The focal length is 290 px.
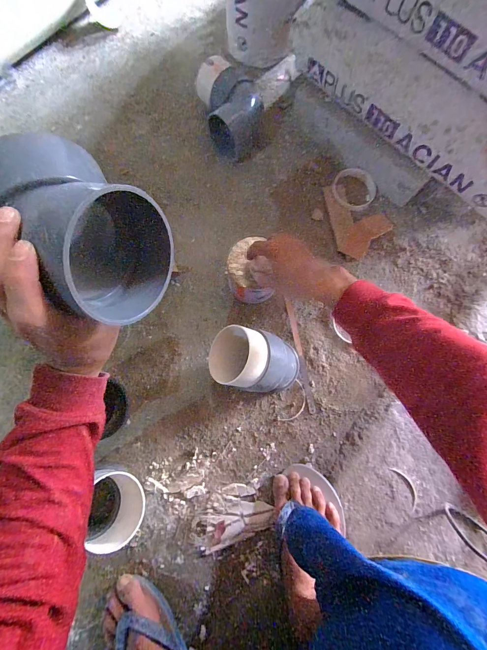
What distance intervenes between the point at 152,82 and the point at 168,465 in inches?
35.34

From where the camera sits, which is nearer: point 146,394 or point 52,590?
point 52,590

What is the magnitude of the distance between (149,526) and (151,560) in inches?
2.11

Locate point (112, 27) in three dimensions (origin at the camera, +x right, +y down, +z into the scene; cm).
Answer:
(-34.5, -78.2, 75.5)

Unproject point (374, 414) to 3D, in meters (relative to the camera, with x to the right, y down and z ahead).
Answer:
(0.236, 0.162, 0.517)

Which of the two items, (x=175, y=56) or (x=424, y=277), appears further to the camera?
(x=175, y=56)

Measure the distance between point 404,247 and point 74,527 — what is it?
70.1 centimetres

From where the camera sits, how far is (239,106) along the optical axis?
2.000ft

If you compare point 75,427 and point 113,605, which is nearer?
point 75,427

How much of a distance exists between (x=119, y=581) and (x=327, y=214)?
777 millimetres

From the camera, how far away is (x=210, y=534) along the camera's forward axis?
0.489 m

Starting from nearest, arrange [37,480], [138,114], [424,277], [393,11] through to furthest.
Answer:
[37,480] < [393,11] < [424,277] < [138,114]

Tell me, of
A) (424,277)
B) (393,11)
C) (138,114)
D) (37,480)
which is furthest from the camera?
(138,114)

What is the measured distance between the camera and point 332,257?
606 mm

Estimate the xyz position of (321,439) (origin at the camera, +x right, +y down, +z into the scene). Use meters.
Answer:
(0.143, 0.209, 0.522)

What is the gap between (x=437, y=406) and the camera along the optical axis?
26.4 centimetres

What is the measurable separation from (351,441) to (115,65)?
1030 millimetres

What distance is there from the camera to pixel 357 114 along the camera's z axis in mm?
564

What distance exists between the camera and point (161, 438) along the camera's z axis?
0.532 m

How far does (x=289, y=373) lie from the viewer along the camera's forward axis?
1.522 feet

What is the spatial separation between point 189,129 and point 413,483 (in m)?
0.861

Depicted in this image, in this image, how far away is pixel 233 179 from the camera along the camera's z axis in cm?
64.2

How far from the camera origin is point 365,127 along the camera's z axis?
571mm
